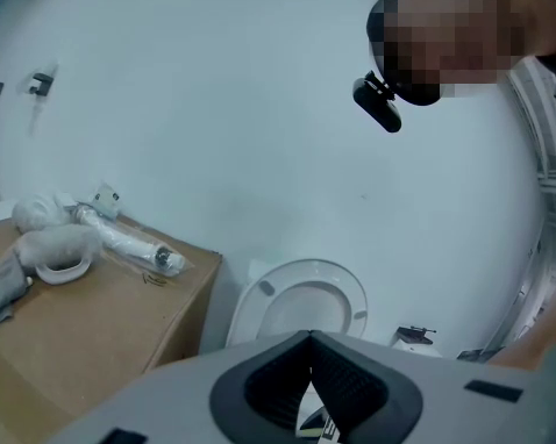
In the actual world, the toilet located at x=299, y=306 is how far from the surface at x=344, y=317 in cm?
13.6
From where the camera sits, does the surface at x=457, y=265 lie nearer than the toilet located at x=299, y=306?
No.
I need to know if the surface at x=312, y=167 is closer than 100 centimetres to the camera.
Yes.
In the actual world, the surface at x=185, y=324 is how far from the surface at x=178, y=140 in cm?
54.1
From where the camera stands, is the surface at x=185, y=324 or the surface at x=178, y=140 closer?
surface at x=185, y=324
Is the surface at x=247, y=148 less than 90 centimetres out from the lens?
Yes.
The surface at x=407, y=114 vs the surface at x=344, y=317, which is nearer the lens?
surface at x=344, y=317
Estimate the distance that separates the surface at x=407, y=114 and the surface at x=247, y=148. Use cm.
64.8
